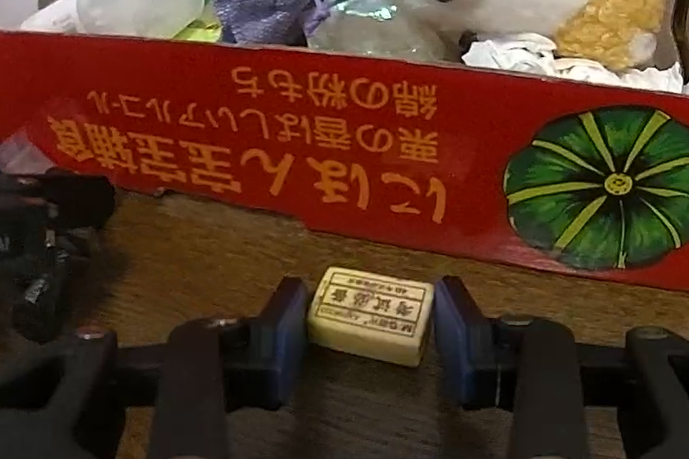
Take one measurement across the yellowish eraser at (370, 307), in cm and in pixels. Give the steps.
True span: about 2.2 cm
Edges: (362, 357), (376, 274)
Span in pixels = sqrt((376 - 362)^2 + (357 - 274)^2) = 84 px
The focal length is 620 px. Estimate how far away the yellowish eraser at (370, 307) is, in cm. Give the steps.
Depth = focal length * true span / span in pixels = 620 * 2.2 / 84 = 16.2 cm
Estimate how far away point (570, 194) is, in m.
0.161
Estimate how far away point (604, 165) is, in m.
0.151
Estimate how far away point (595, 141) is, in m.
0.148
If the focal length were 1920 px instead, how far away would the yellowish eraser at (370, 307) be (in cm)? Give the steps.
Depth = focal length * true span / span in pixels = 1920 * 2.2 / 84 = 50.3 cm
